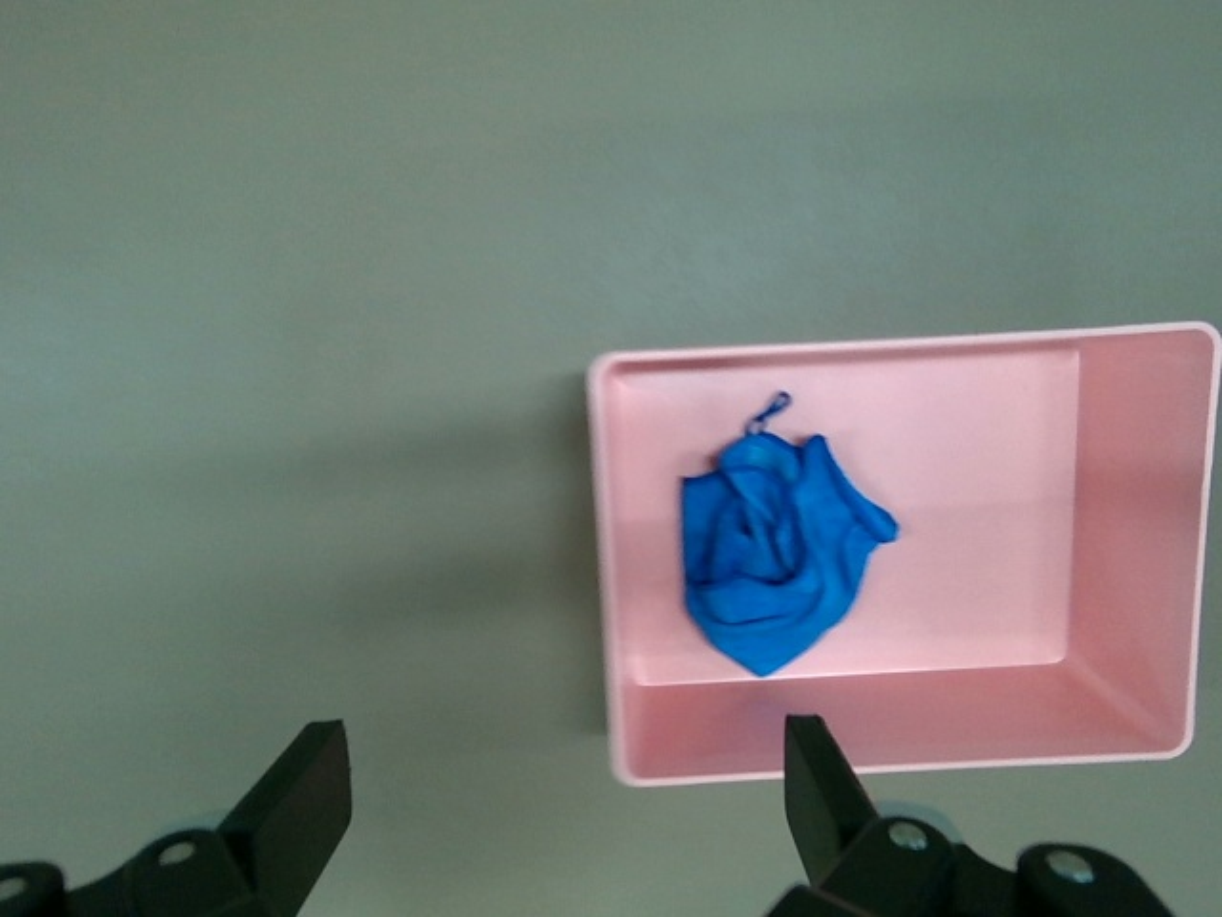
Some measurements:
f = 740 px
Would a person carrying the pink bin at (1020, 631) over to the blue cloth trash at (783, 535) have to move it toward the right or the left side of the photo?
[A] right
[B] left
[B]
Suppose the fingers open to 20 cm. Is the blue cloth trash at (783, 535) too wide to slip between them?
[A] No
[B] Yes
[A]
